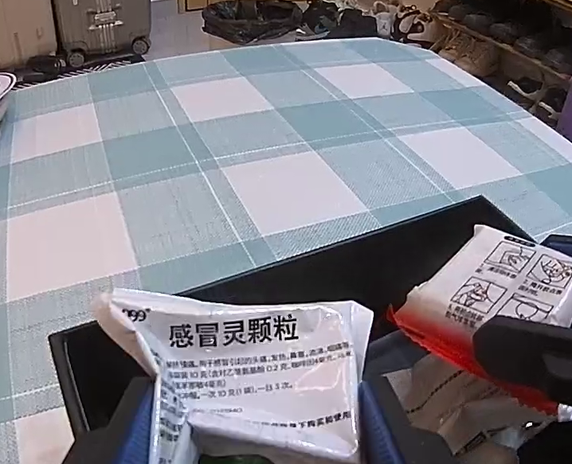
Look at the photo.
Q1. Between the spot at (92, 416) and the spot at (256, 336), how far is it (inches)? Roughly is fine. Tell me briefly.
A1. roughly 2 in

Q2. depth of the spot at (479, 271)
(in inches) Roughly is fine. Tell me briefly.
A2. 6 in.

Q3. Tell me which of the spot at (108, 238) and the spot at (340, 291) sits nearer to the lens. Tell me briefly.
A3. I'd say the spot at (340, 291).

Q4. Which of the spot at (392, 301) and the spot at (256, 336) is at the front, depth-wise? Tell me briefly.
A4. The spot at (256, 336) sits closer.

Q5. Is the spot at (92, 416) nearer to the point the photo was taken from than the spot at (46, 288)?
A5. Yes.

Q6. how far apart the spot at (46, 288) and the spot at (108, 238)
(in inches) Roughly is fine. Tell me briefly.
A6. I get 2 in.

